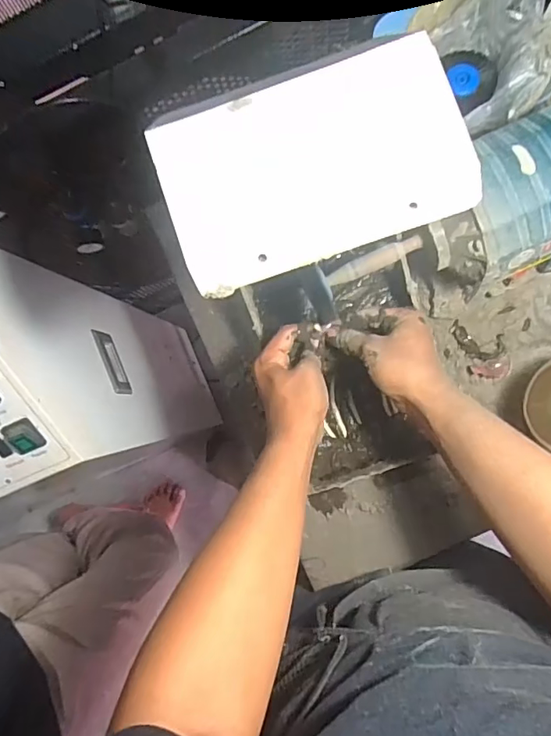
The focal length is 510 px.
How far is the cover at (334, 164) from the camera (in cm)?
32.7
